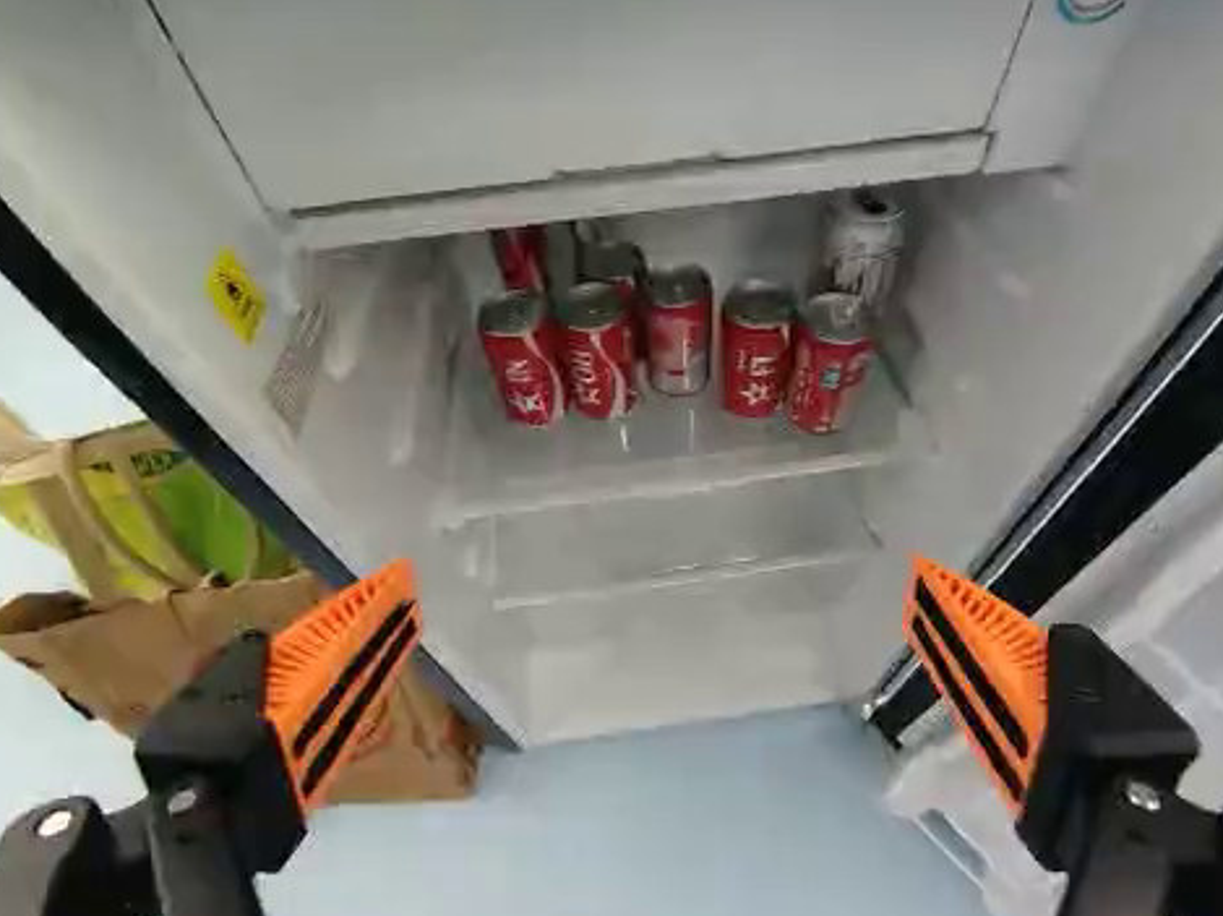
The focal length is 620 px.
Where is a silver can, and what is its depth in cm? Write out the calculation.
Pixel: (867, 223)
Opposite edges: (825, 239), (900, 261)
Apparent span = sqrt((900 - 825)^2 + (261 - 239)^2) = 78 px
Physical span ≈ 5.7 cm
Depth = focal length * physical span / apparent span = 620 * 5.7 / 78 = 45.3 cm
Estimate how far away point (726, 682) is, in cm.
73.9
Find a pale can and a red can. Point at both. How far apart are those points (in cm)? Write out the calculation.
Pale can: at (830, 340), depth ≈ 43.4 cm
Red can: at (517, 332), depth ≈ 44.8 cm
Offset in the image plane ≈ 22.1 cm
Depth offset = 44.8 - 43.4 = 1.4 cm
Total distance = sqrt(offset in the image plane^2 + depth offset^2) = sqrt(22.1^2 + 1.4^2) = 22.1 cm
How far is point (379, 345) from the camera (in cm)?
40.3
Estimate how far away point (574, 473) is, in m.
0.492
